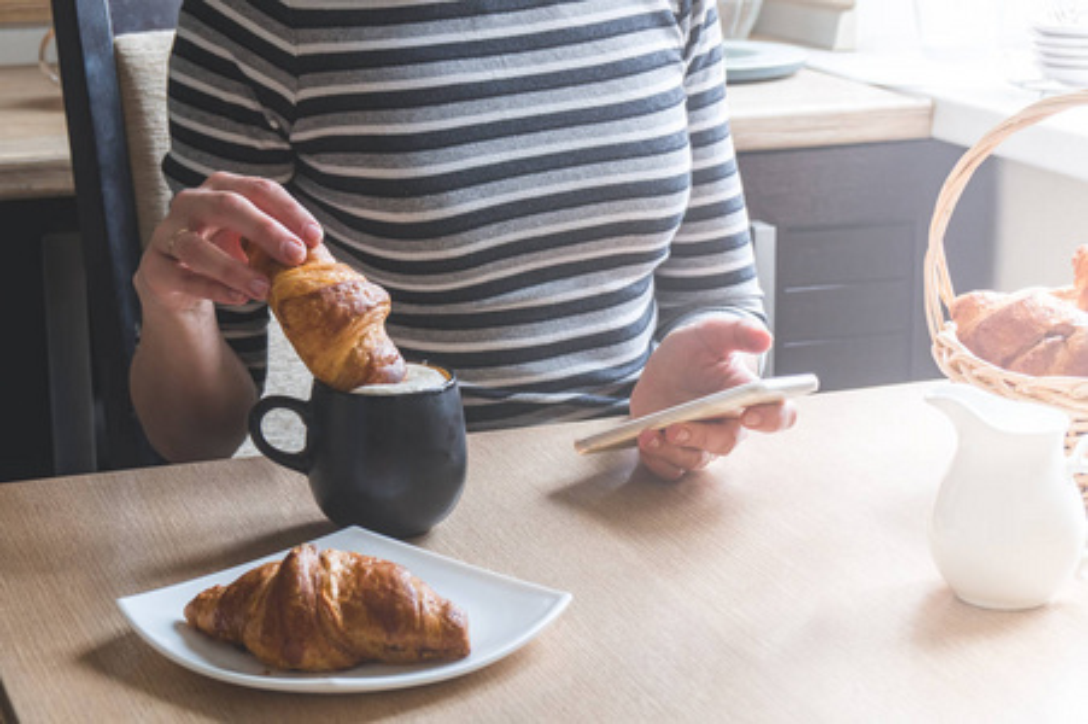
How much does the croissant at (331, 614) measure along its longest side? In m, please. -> Approx. 0.14 m
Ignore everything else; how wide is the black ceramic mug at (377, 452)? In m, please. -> Approx. 0.12 m
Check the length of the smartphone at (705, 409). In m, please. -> Approx. 0.14 m
